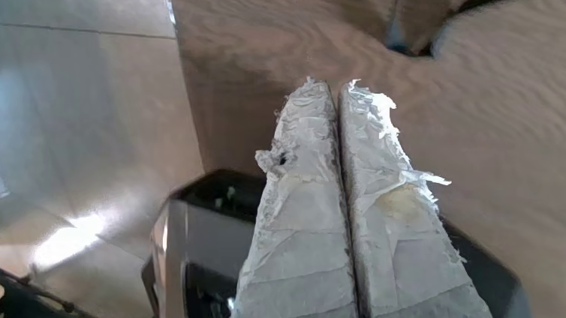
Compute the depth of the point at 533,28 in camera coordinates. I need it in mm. About 491 millimeters.
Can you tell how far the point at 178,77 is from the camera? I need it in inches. Somewhere near 34.2 inches.
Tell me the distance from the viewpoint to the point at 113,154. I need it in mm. 1137 millimeters from the camera.
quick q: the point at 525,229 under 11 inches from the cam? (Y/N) N
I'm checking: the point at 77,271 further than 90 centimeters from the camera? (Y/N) Y
